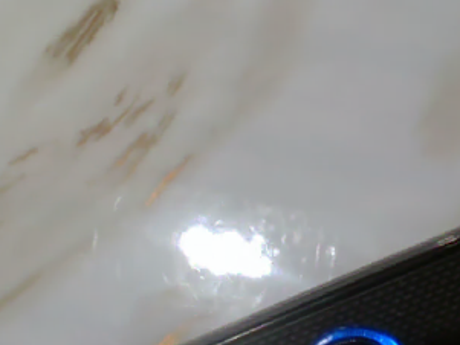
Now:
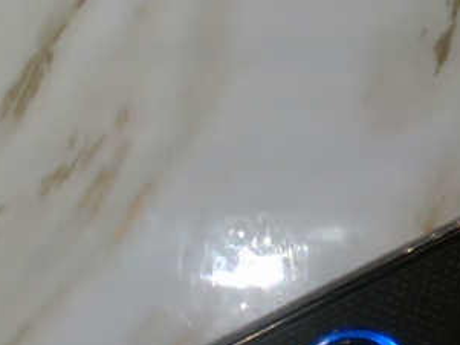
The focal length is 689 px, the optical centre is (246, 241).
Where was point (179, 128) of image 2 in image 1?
[230, 109]
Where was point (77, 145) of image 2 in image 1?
[123, 103]
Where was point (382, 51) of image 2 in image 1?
[450, 74]
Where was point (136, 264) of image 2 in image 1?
[160, 235]
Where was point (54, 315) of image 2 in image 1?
[67, 268]
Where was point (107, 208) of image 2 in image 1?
[142, 173]
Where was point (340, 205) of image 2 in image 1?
[376, 219]
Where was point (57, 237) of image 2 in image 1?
[85, 191]
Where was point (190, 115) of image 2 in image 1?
[244, 97]
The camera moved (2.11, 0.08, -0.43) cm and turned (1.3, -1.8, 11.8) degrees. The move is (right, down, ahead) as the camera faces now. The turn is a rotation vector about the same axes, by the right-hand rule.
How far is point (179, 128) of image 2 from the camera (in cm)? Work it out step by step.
Same point in image 1: (230, 109)
Lens distortion: small
With the camera's turn undone = (230, 109) rotated by (-1.3, 1.8, -11.8) degrees = (227, 129)
Parallax in x = 227 − 179 = 48 px
Pixels from centre = 227 − 246 = -19 px
Depth = (focal length × move right − pixels from centre × move ahead) / parallax = (689 × 2.11 − (-19) × (-0.43)) / 48 = (1453.79 − 8.17) / 48 = 1445.62 / 48 = 30.1 cm
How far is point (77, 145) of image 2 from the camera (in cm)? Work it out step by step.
Same point in image 1: (123, 103)
Lens distortion: small
With the camera's turn undone = (123, 103) rotated by (-1.3, 1.8, -11.8) degrees = (122, 145)
Parallax in x = 122 − 77 = 45 px
Pixels from centre = 122 − 246 = -124 px
Depth = (focal length × move right − pixels from centre × move ahead) / parallax = (689 × 2.11 − (-124) × (-0.43)) / 45 = (1453.79 − 53.32) / 45 = 1400.47 / 45 = 31.1 cm
